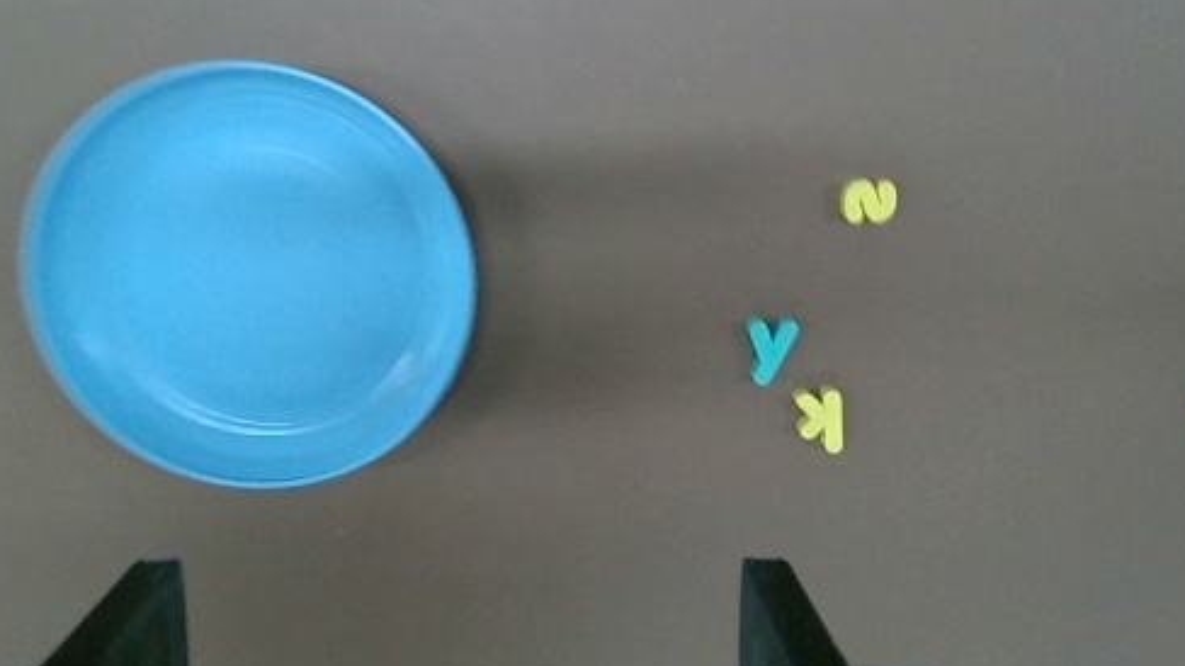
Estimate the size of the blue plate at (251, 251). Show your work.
Real size ≈ 20.0 cm
Edge pixels: (20, 273), (474, 273)
Apparent size = 474 − 20 = 454 px
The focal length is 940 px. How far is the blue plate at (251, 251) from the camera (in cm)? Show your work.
Distance = focal length × real size / apparent size = 940 × 20.0 / 454 = 41.4 cm
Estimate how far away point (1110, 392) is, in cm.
46.6
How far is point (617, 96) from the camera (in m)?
0.427
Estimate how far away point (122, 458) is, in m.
0.462
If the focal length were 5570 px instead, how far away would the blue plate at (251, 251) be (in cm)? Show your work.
Distance = focal length × real size / apparent size = 5570 × 20.0 / 454 = 245.4 cm
